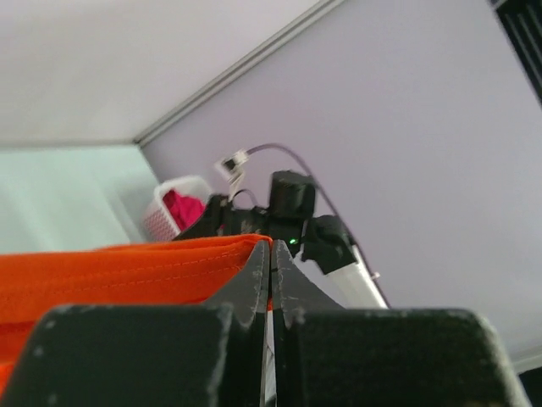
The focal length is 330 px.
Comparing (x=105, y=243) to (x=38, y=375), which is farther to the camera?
(x=105, y=243)

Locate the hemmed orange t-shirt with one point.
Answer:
(110, 271)

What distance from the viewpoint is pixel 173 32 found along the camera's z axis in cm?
58.6

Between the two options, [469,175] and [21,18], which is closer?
[21,18]

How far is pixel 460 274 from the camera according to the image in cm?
86.2

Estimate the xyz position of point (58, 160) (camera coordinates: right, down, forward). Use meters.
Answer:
(-0.452, -0.096, 0.689)

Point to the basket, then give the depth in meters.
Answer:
[161,212], 0.748 meters

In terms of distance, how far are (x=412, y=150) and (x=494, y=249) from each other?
0.326 m

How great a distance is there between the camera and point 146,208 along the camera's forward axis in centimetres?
85.6

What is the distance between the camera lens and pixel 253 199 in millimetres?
961

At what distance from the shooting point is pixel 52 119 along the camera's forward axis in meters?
0.626

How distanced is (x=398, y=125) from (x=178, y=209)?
581mm

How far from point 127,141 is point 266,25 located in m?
0.495

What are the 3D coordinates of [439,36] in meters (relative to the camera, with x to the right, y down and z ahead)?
(0.387, -0.396, 0.764)

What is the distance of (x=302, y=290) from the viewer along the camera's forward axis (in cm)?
8.8

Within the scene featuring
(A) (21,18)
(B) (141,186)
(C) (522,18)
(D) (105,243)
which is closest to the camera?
(A) (21,18)

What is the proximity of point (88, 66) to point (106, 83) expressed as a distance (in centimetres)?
7.4

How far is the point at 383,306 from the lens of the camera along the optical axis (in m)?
0.529

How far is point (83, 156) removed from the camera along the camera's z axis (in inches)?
29.80
